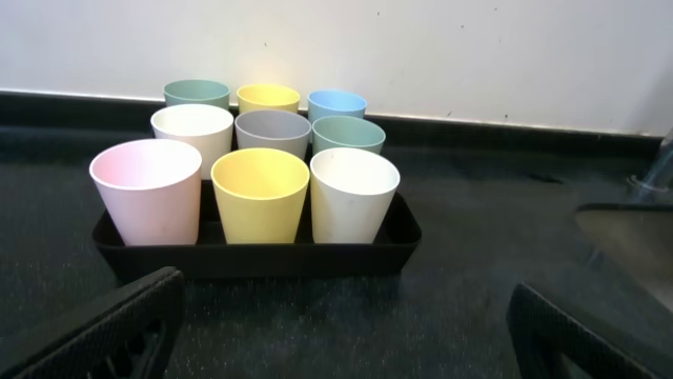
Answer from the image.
right or left: where does the pink cup located at (148, 190) have to go to get to the white cup located at (354, 195)?
1. left
2. right
Answer: 2
Check this for me: is the white cup located at (354, 195) wider than 10cm?
1. Yes
2. No
Answer: 2
